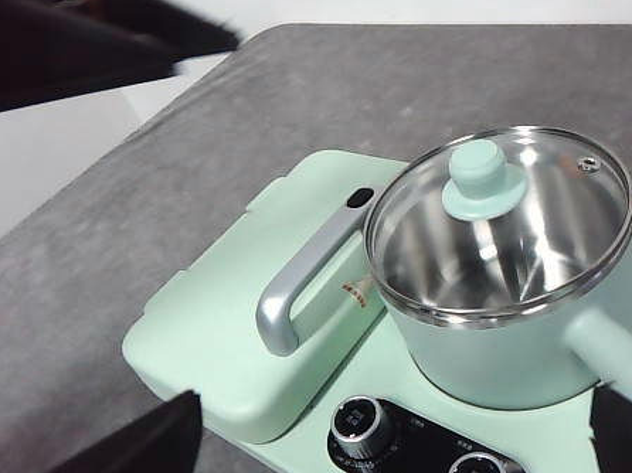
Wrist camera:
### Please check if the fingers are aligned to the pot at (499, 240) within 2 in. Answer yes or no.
No

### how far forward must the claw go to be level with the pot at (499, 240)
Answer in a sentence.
In the pointing direction, the distance still to close between the jaws and the pot at (499, 240) is 0.227 m.

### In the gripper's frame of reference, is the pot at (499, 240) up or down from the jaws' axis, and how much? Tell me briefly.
It's 0.047 m down in the gripper's frame.

